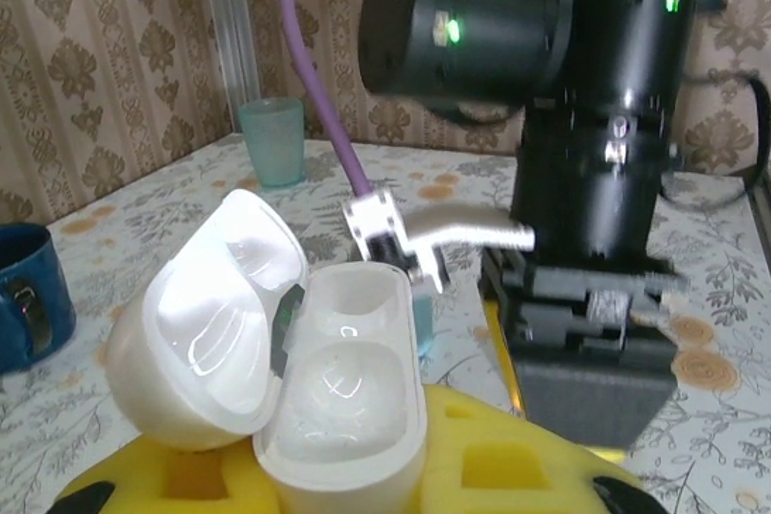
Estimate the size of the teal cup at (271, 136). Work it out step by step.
Real size ≈ 11.4 cm
Edges: (271, 98), (271, 187)
Apparent size = 187 - 98 = 89 px
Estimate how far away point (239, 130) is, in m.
0.94
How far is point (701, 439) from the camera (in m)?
0.30
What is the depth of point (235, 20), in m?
0.87
